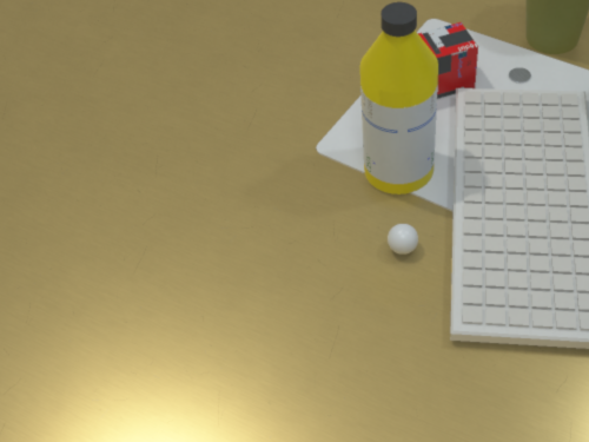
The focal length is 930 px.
Range to the keyboard near (527, 222)?
(1) 32.9 inches
(2) 20.7 inches
(3) 13.0 inches
(4) 52.4 inches
Answer: 1
If I drew a straight line from the surface at (533, 291) to the keyboard near (527, 222), how long would it be?
(1) 5.0 inches
(2) 8.1 inches
(3) 3.1 inches
Answer: 3
Need the closer of the surface at (425, 33) and the surface at (537, 304) to the camera.
(1) the surface at (537, 304)
(2) the surface at (425, 33)
Answer: 1
